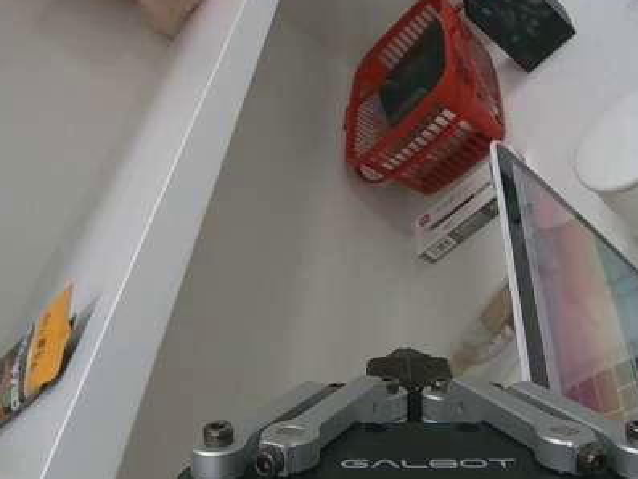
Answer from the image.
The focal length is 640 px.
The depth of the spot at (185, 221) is 23.1 cm.
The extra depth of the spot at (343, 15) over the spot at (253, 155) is 18.0 cm.
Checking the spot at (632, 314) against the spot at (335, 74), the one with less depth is the spot at (632, 314).
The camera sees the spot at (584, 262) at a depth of 31.3 cm.
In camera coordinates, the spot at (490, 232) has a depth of 63.8 cm.
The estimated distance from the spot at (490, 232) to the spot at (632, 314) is 31.8 cm.
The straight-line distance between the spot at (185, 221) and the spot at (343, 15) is 69.2 cm.
